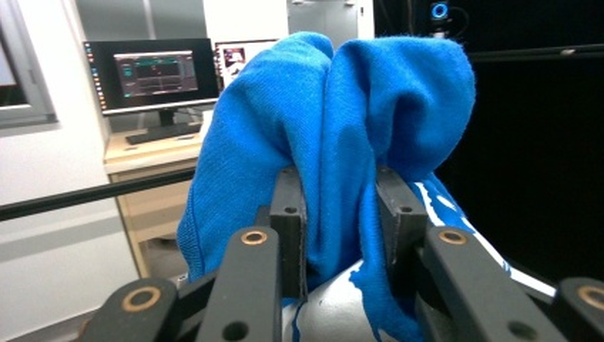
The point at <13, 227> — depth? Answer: Around 116.5 centimeters.
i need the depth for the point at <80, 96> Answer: Its depth is about 119.9 centimeters.
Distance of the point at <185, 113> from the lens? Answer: It's about 186.3 centimeters away.
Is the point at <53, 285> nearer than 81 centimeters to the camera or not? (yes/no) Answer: No
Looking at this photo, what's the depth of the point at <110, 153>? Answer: 135.8 centimeters.
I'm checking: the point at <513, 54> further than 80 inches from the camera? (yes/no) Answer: No
